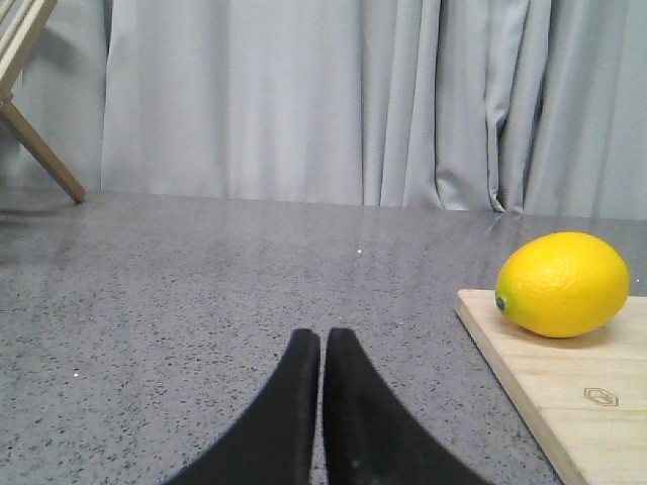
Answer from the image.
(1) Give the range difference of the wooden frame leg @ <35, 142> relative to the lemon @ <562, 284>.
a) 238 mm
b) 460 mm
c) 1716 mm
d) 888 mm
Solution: a
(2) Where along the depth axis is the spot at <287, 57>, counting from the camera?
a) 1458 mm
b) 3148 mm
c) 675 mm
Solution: c
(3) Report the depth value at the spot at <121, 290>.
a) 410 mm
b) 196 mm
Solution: a
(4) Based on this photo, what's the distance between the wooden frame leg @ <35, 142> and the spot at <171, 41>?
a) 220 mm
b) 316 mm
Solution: a
